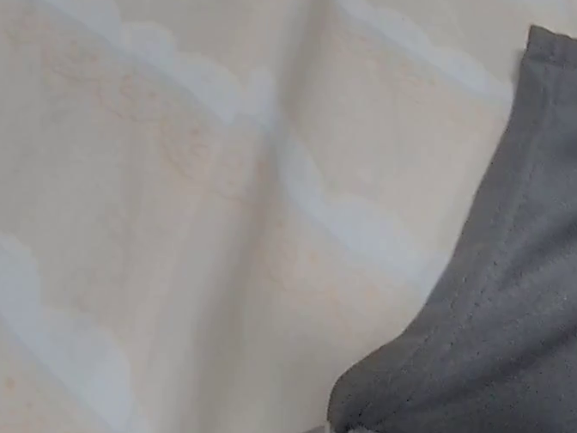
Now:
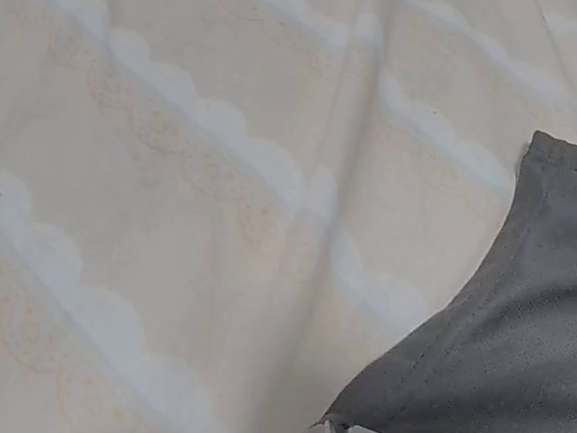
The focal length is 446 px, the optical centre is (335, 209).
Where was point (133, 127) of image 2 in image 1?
[48, 59]
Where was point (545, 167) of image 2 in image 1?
[548, 67]
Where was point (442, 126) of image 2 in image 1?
[413, 31]
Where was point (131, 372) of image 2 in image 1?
[29, 331]
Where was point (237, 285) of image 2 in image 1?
[159, 217]
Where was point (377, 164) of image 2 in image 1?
[335, 72]
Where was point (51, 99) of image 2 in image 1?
out of view
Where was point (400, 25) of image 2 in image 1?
out of view
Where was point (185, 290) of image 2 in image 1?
[96, 228]
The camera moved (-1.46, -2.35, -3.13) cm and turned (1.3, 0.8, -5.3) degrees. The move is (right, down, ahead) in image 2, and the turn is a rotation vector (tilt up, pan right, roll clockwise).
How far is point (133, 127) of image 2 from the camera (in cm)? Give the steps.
Match in image 1: (48, 59)
Lens distortion: too large to triangulate
Estimated depth ~ 15.6 cm
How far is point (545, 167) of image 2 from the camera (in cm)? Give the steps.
Match in image 1: (548, 67)
Lens distortion: too large to triangulate
Estimated depth ~ 18.1 cm
